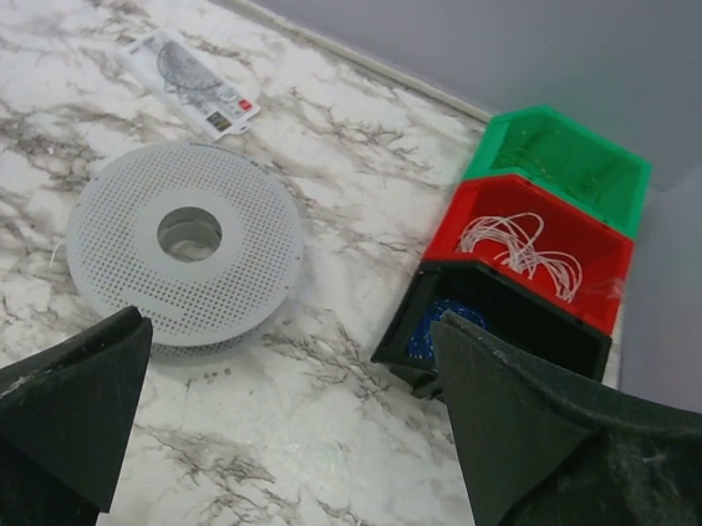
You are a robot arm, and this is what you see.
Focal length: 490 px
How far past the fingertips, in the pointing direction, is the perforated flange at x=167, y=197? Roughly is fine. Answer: about 0.24 m
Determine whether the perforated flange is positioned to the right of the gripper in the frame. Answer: nope
